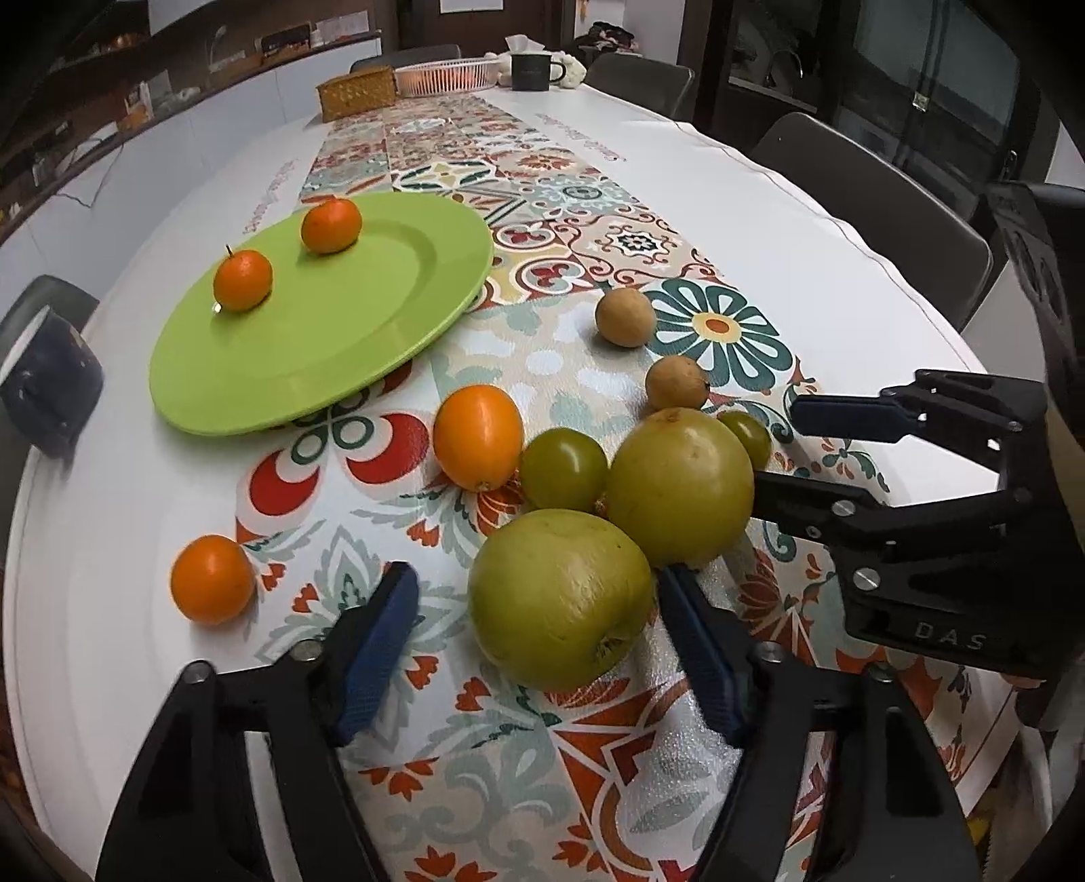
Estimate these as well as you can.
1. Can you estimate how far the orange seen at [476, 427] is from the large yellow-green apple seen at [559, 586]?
6.3 cm
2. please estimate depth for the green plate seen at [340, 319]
19.3 cm
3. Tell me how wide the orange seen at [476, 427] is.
2.9 cm
